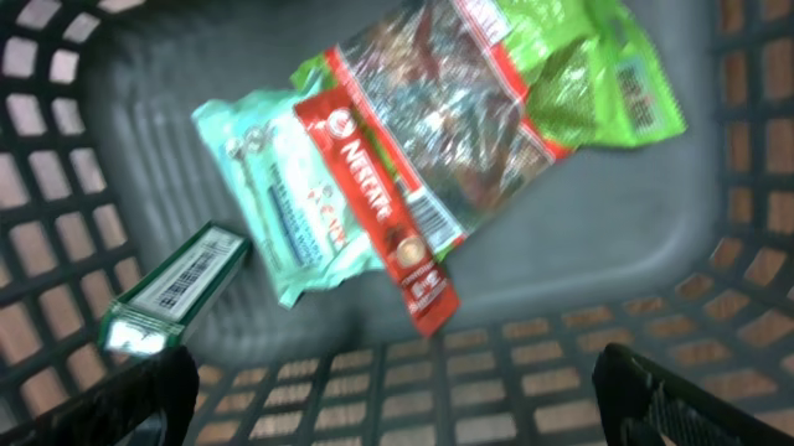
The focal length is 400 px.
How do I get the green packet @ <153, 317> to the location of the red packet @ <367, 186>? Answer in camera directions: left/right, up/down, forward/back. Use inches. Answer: 3.6 inches to the right, then 2.5 inches up, then 1.8 inches forward
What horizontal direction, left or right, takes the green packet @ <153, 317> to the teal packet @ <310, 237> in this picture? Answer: Right
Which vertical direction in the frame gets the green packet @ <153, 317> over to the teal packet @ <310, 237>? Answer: Up
